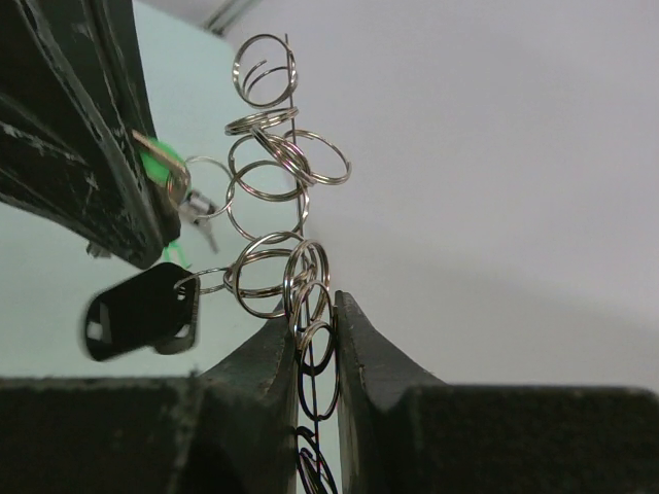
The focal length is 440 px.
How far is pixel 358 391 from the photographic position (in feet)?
0.224

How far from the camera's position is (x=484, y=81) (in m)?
0.628

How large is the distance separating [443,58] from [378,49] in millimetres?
108

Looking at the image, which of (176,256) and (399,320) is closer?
(176,256)

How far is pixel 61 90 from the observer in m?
0.097

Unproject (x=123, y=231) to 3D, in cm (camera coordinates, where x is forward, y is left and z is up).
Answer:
(12.4, 5.9, 0.5)

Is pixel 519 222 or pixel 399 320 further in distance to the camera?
pixel 399 320

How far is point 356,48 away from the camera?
0.720 metres

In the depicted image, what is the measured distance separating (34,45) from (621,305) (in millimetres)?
651

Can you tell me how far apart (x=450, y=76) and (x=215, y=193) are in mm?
381

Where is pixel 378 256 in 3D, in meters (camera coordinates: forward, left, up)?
(0.725, -0.079, -0.016)

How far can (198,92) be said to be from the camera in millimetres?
696

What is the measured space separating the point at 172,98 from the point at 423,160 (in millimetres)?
384

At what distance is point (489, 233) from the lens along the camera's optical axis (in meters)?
0.638

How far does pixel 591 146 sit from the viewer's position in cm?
57.0

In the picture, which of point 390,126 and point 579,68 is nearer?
point 579,68

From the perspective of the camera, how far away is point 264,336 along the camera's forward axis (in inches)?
3.94

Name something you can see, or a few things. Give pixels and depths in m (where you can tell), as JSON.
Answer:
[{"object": "rings", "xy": [308, 272]}, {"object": "small key", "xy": [198, 205], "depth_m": 0.583}]
